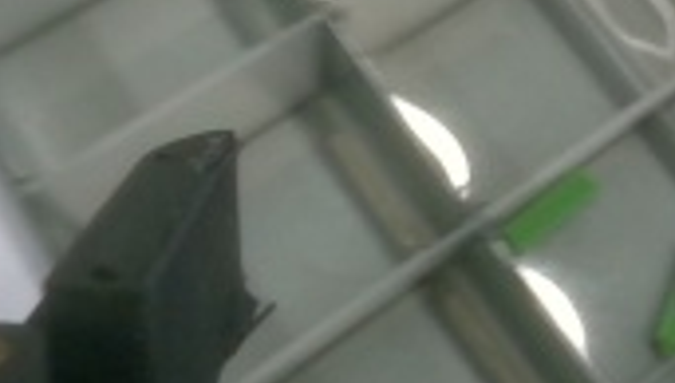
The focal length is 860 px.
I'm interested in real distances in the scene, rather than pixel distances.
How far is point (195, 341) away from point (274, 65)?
9.0 centimetres

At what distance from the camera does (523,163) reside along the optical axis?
0.192 meters

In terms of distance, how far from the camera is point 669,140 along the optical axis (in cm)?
19.4

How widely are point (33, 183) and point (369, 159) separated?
0.239ft

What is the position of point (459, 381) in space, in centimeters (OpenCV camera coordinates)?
(2.6, 4.0, 18.2)

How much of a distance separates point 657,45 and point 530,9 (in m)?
0.031

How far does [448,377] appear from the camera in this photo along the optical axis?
7.16 inches

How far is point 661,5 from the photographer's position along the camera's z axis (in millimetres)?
200

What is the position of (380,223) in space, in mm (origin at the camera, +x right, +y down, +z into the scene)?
(10, 7, 189)

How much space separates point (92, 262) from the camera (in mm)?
72

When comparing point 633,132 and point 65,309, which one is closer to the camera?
point 65,309

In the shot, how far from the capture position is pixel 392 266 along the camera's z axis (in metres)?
0.187

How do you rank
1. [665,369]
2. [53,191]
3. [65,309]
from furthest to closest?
[665,369], [53,191], [65,309]

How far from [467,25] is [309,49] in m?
0.051

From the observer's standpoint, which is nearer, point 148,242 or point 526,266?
point 148,242

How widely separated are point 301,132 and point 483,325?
5.8cm

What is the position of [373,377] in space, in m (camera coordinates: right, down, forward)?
(0.008, 0.039, 0.182)

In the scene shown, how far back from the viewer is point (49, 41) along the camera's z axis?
0.643 feet

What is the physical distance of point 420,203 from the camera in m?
0.187

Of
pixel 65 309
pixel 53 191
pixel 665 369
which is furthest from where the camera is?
pixel 665 369

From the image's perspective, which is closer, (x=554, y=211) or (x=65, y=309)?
(x=65, y=309)

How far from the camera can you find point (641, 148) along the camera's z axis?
0.193m

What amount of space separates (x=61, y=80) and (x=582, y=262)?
12.3 cm
